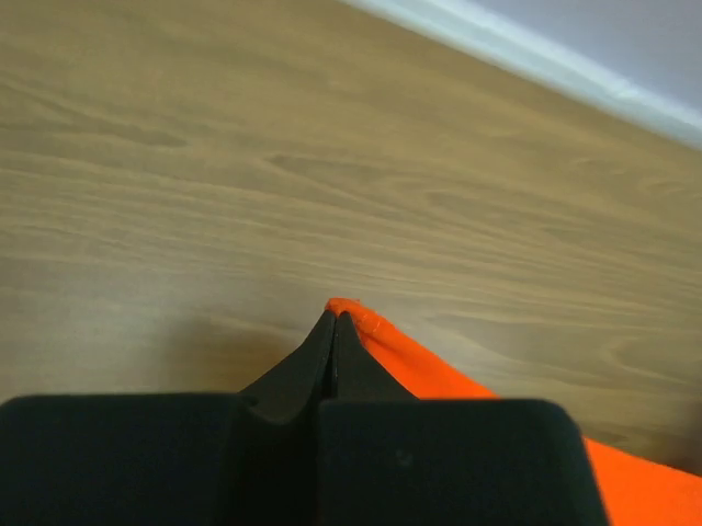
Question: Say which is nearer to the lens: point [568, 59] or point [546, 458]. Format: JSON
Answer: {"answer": "point [546, 458]"}

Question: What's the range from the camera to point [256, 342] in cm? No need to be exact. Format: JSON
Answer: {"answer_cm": 26}

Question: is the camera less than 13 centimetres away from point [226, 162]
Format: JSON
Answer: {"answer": false}

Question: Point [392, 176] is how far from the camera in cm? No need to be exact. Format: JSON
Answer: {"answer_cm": 32}

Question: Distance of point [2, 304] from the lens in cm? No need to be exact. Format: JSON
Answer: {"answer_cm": 22}

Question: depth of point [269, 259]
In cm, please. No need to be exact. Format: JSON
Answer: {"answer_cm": 27}

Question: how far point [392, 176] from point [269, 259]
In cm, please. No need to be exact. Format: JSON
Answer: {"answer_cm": 11}

